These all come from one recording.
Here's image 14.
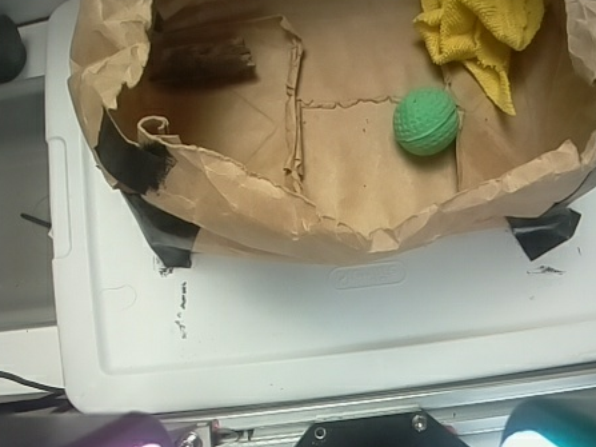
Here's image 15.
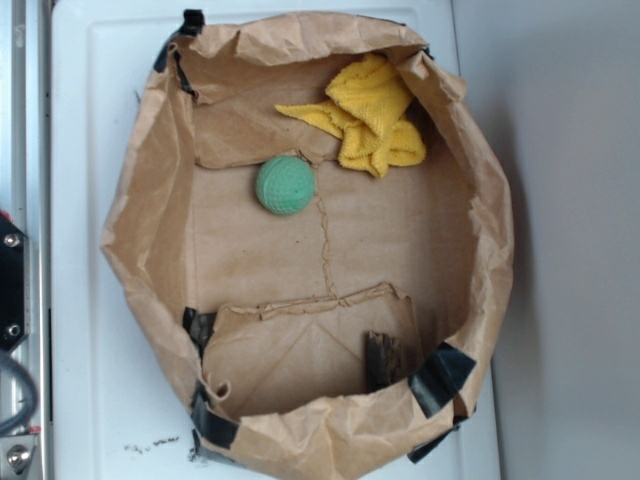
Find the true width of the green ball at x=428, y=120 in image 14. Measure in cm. Roughly 3.9 cm.
